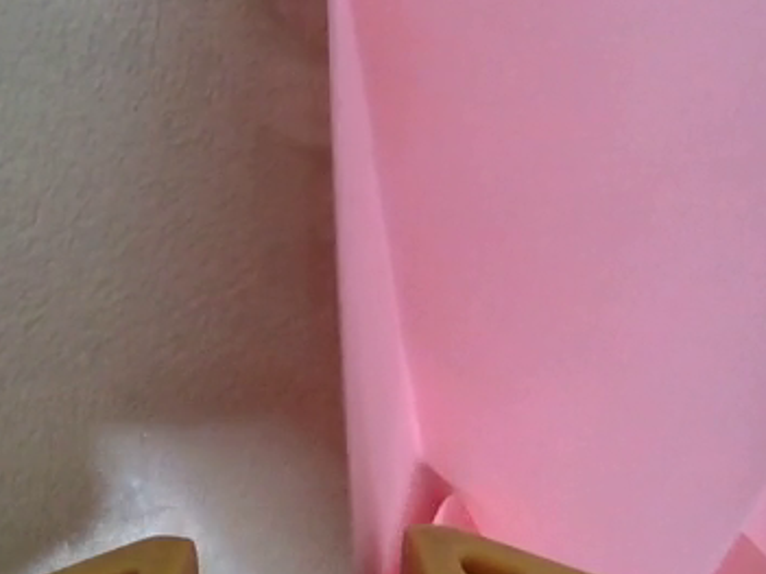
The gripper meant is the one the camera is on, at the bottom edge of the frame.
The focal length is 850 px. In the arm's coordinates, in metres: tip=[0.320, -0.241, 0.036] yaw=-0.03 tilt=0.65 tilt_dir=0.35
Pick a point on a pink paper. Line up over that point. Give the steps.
Pink paper: pixel (666, 60)
Where the gripper would land: (205, 495)
Gap right in the picture: about 0.076 m
Gap up in the picture: about 0.055 m
Picture right, in the arm's axes = (cos(yaw), sin(yaw)) = (cos(-0.03), sin(-0.03)) = (1.000, -0.030)
Picture up, in the arm's axes = (-sin(yaw), cos(yaw)) = (0.030, 1.000)
Move = gap right * picture right + gap up * picture up = 0.076 * (1.000, -0.030) + 0.055 * (0.030, 1.000) = (0.078, 0.053) m
Goal = tip + move = (0.320, -0.241) + (0.078, 0.053) = (0.398, -0.188) m
Length of the move = sqrt(0.078^2 + 0.053^2) = 0.094 m
Lined up to begin with (within 0.02 m)? 0.094 >= 0.02, so no
